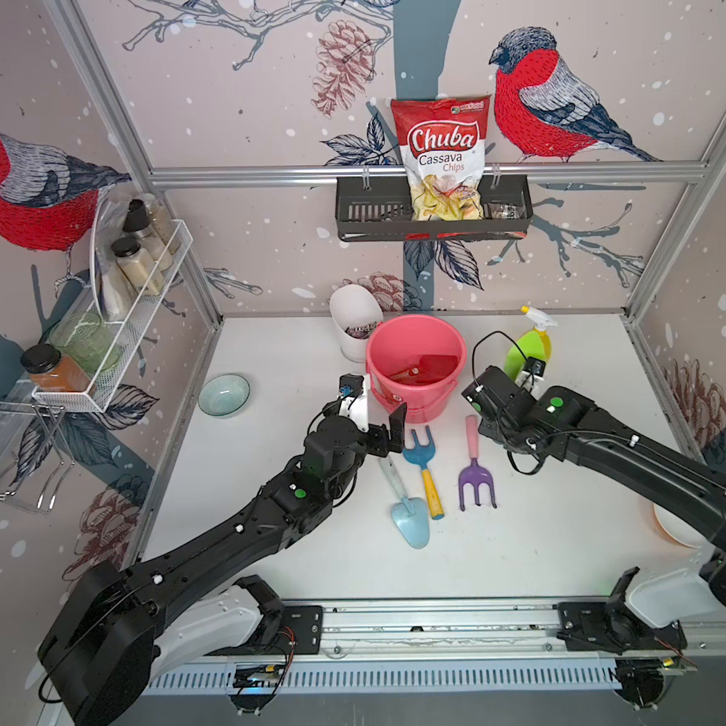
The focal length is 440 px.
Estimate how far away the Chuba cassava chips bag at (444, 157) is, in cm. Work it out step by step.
Edges: (402, 157), (486, 157)
True size ~ 16.1 cm
Size in the image = 486 - 402 = 84 px
Distance = focal length * true size / size in the image = 440 * 16.1 / 84 = 84.3 cm
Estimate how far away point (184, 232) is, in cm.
92.9
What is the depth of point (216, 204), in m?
1.03
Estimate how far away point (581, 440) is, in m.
0.51
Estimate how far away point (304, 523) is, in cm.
58.1
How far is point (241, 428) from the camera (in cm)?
101.6
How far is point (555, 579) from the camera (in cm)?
80.2
